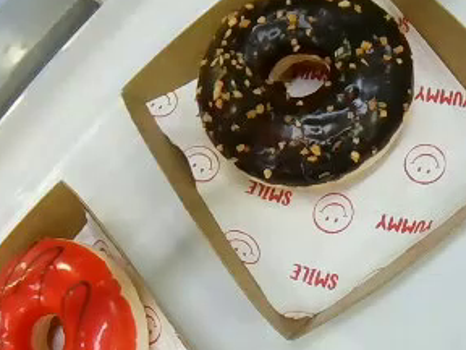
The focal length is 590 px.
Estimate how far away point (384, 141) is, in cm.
22.5
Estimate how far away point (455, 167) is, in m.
0.232
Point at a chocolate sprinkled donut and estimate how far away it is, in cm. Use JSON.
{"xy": [288, 141], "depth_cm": 22.4}
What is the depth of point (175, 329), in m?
0.253
